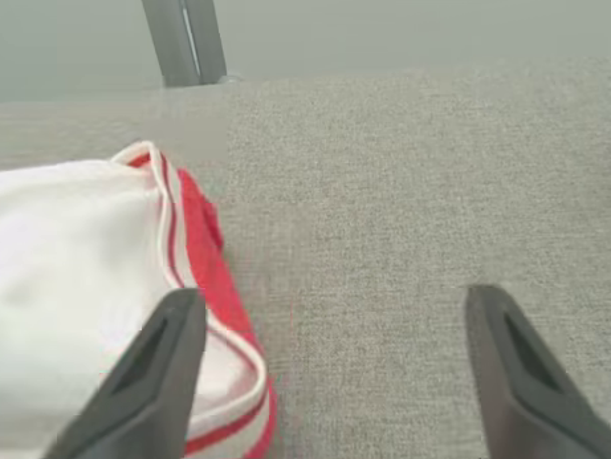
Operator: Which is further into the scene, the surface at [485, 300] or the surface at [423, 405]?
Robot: the surface at [423, 405]
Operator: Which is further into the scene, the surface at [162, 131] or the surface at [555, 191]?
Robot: the surface at [162, 131]
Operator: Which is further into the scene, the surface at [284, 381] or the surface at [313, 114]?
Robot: the surface at [313, 114]
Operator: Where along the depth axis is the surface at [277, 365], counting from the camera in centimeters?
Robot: ~21.2 cm
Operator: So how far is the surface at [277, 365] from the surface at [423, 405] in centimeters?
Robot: ~4.8 cm
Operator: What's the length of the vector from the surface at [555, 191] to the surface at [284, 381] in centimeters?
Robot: ~14.6 cm
